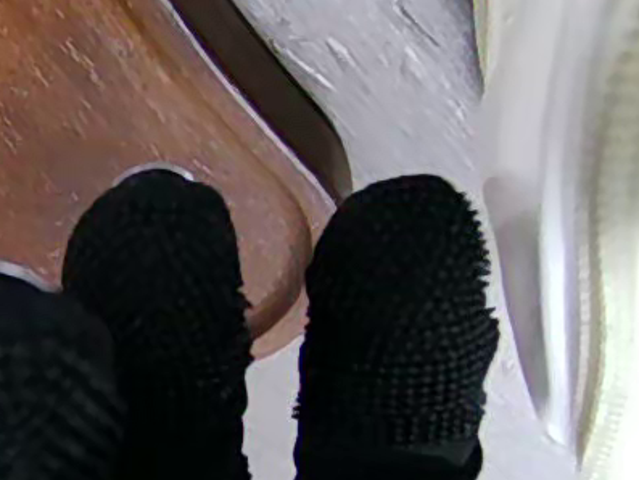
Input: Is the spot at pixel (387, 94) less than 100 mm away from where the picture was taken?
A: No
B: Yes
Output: A
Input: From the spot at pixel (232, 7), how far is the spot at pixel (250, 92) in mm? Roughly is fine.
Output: 13 mm
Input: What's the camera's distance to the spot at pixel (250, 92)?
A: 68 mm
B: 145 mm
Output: B
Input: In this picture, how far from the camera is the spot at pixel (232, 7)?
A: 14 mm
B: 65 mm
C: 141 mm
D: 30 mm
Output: C
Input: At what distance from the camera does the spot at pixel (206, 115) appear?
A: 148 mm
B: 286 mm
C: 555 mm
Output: A
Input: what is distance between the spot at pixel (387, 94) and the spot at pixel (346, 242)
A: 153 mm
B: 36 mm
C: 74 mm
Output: C
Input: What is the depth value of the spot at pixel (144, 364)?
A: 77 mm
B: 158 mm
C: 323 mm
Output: A
